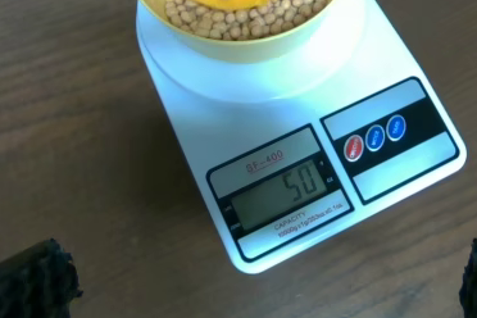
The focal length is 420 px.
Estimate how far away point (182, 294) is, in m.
0.23
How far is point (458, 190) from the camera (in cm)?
25.3
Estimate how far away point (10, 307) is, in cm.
7.3
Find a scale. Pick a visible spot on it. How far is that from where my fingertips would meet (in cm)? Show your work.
Where the fingertips would meet: at (268, 272), depth ≈ 9.5 cm
Scale: at (316, 131), depth ≈ 24.3 cm
Ahead = object depth − fingertip depth = 24.3 − 9.5 = 14.8 cm
Right of the fingertips ≈ 2.6 cm
Down from the fingertips ≈ -3.0 cm
Straight-line distance = √(ahead² + right² + down²) = √(14.8² + 2.6² + (-3.0)²) = 15.3 cm
